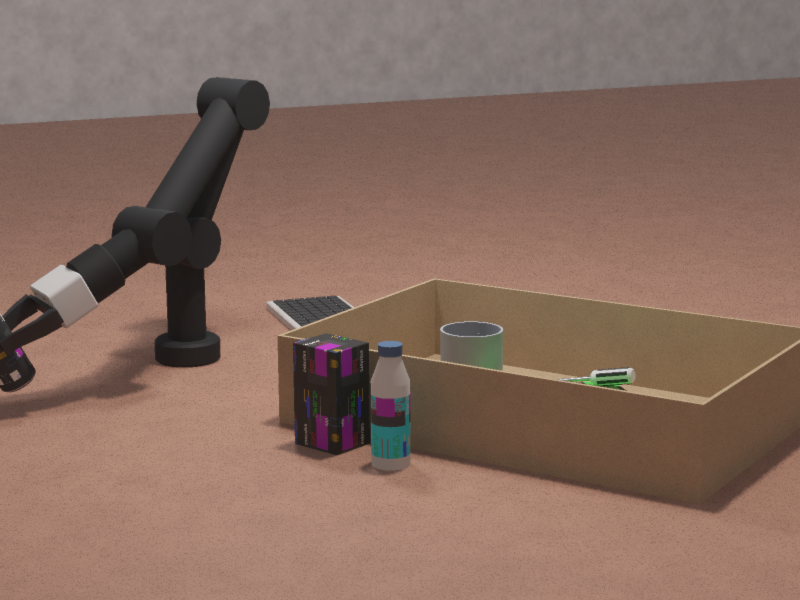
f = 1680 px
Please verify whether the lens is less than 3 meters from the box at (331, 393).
Yes
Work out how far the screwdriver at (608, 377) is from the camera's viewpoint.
2.28 meters
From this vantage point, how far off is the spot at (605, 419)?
1.98 meters
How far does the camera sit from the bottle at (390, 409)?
2.04 meters
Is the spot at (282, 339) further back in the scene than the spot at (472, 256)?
No
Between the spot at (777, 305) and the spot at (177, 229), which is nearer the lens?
The spot at (177, 229)
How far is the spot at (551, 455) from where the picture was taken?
2.03 meters
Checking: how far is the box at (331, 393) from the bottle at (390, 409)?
0.10 meters
